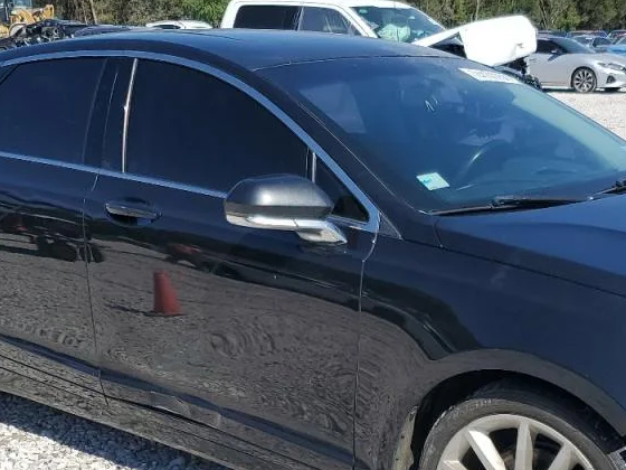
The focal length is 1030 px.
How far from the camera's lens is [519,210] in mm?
3277

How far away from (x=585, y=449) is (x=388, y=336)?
0.72 meters

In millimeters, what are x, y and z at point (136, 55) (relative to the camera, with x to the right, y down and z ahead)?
(-667, -679, 4153)

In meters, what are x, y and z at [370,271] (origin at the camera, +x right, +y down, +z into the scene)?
(0.18, 0.11, 3.20)

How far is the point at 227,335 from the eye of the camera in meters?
3.61

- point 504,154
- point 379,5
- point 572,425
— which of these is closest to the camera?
point 572,425

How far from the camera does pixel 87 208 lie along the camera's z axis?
4.03 meters

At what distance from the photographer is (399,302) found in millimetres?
3127

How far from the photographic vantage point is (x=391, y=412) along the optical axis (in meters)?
3.18

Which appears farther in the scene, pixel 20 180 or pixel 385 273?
pixel 20 180

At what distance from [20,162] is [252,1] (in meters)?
12.0

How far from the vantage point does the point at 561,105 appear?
4.65m

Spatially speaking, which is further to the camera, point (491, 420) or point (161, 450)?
point (161, 450)

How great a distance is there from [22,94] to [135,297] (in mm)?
1178

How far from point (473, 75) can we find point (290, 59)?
84 cm

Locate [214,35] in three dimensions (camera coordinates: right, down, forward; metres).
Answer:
(-0.39, -0.79, 4.30)

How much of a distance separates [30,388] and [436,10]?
189 feet

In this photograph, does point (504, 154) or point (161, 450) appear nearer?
point (504, 154)

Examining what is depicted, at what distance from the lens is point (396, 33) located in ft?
51.7

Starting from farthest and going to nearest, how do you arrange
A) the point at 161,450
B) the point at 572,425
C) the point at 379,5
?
the point at 379,5
the point at 161,450
the point at 572,425

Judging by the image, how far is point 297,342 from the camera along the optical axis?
341cm

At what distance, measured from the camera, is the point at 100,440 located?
15.4 ft

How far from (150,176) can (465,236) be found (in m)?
1.34
